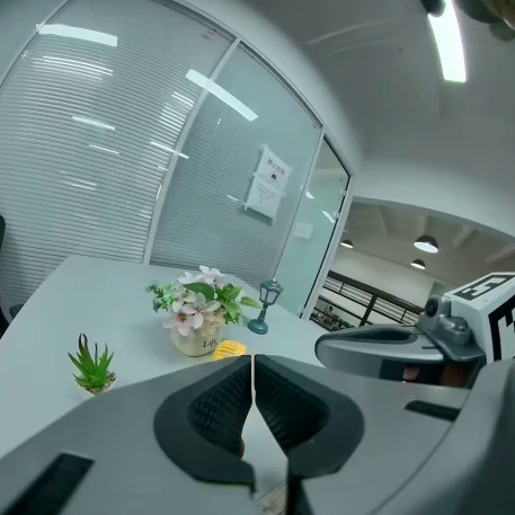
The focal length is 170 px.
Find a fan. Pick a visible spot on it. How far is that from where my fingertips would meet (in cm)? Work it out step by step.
Where the fingertips would meet: at (262, 353), depth: about 11.0 cm
Fan: at (229, 351), depth: about 21.0 cm
Ahead = object depth - fingertip depth = 21.0 - 11.0 = 10.0 cm
Right of the fingertips: about -3.6 cm
Down from the fingertips: about 4.6 cm
Straight-line distance = sqrt(ahead^2 + right^2 + down^2) = sqrt(10.0^2 + (-3.6)^2 + 4.6^2) = 11.6 cm
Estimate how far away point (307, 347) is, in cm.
55.7
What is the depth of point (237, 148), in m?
0.939
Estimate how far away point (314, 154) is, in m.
1.367
